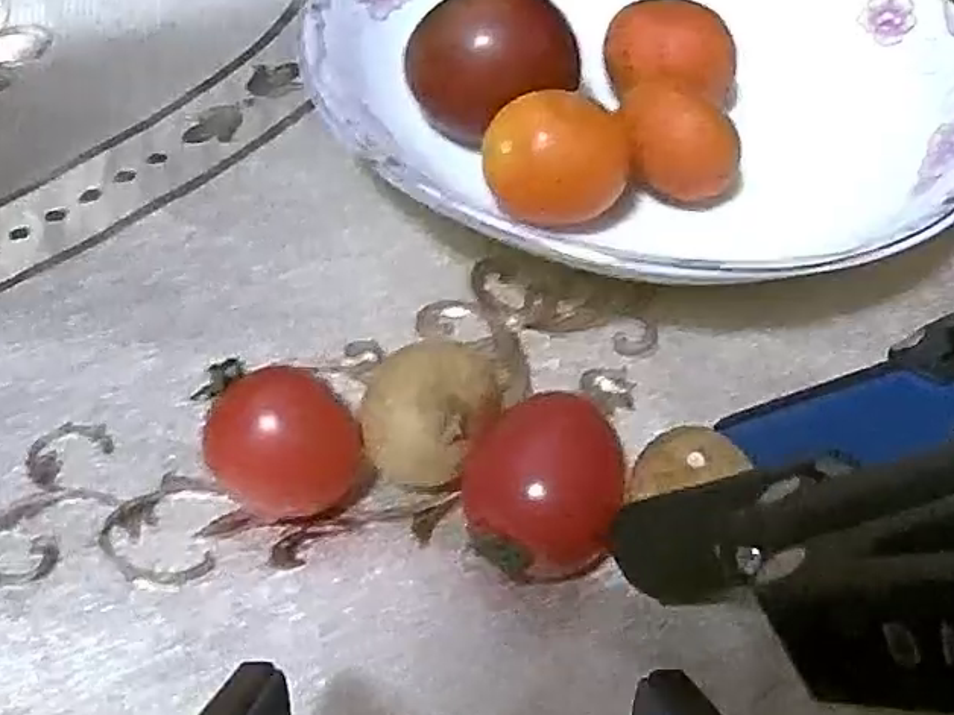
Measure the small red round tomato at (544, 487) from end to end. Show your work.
Real size ≈ 3.2 cm
Edges: (524, 400), (565, 576)
Size in the image = sqrt((565 - 524)^2 + (576 - 400)^2) = 181 px
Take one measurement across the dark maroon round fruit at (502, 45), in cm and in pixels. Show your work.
Real size ≈ 4.0 cm
Edges: (414, 93), (561, 14)
Size in the image = sqrt((561 - 414)^2 + (93 - 14)^2) = 167 px
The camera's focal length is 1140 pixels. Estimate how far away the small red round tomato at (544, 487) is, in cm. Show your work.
Depth = focal length * real size / size in the image = 1140 * 3.2 / 181 = 20.2 cm
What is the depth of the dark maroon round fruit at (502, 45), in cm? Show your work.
Depth = focal length * real size / size in the image = 1140 * 4.0 / 167 = 27.3 cm
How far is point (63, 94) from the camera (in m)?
0.299
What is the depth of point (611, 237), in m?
0.261
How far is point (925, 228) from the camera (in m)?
0.227
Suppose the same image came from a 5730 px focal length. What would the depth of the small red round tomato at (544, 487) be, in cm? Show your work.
Depth = focal length * real size / size in the image = 5730 * 3.2 / 181 = 101.3 cm
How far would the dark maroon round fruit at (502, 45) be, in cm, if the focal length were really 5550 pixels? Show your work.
Depth = focal length * real size / size in the image = 5550 * 4.0 / 167 = 132.9 cm
